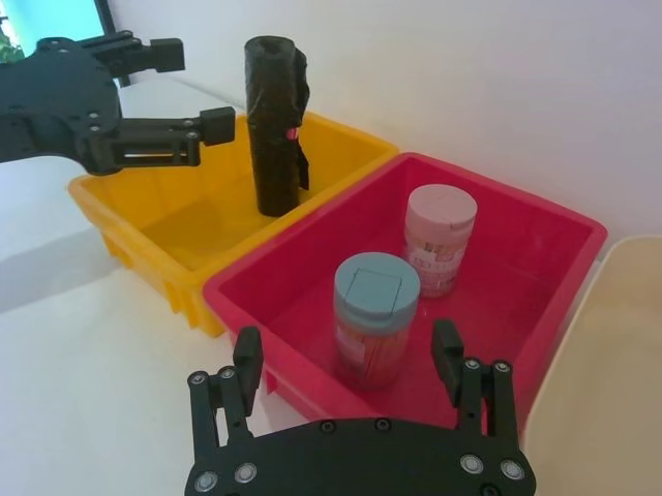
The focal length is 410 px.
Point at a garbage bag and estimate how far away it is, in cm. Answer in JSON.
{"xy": [274, 124], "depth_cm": 34.1}
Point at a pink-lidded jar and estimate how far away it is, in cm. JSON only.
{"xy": [440, 233], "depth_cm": 28.3}
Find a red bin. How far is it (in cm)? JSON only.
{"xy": [517, 202], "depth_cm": 32.6}
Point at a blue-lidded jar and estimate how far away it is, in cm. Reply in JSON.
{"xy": [375, 310], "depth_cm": 21.6}
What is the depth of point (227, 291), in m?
0.252
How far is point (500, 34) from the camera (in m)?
0.344
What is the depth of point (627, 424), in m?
0.259
